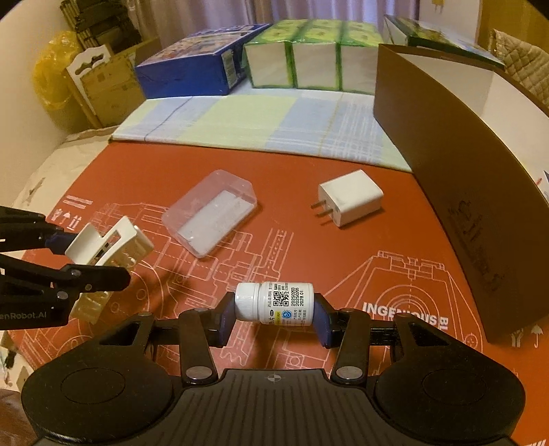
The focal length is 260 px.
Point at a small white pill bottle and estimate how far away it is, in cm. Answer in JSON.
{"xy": [274, 302], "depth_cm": 12.7}
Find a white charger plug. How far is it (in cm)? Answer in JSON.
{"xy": [349, 197], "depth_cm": 22.4}
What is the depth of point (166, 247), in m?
0.247
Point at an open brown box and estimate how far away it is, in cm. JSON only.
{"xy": [462, 171], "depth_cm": 17.0}
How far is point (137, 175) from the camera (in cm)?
32.6
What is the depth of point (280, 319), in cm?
12.7
